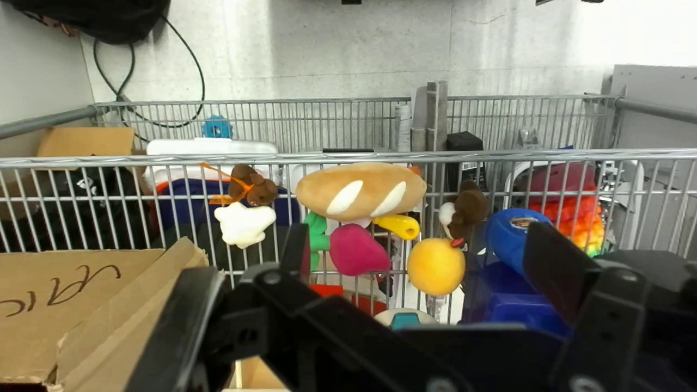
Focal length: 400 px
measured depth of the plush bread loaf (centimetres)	41.2
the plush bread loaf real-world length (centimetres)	13.7
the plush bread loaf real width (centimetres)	5.9
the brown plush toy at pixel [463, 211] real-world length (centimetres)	6.2
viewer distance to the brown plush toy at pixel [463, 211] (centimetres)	43.5
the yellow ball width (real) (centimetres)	6.5
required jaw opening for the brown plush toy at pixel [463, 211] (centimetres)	4.3
